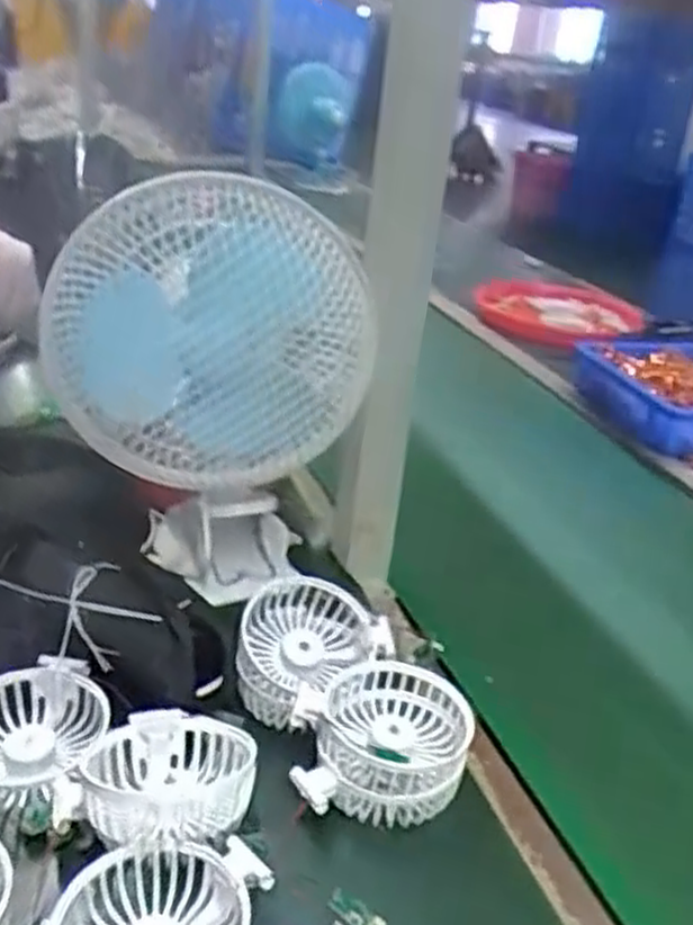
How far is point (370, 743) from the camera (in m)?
0.506
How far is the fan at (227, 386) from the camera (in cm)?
65.0
